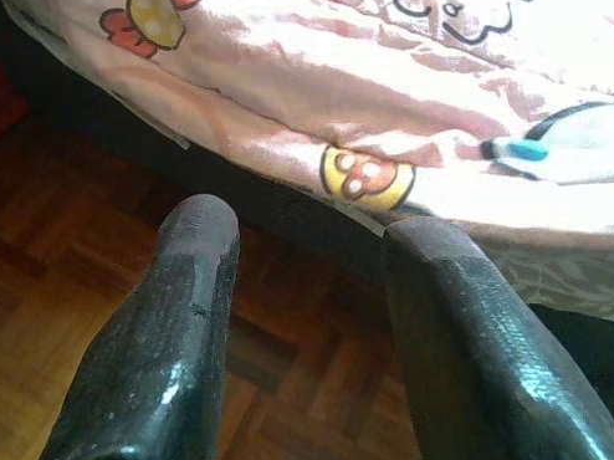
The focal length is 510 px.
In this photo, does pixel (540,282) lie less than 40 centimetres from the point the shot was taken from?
No.
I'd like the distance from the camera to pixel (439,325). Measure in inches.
2.9 inches.
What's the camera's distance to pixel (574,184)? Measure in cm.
39.6 centimetres.
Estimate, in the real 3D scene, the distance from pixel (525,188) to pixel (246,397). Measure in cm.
50.2 centimetres.
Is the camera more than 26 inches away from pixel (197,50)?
No.
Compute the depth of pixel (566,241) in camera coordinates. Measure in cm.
40.2 centimetres.
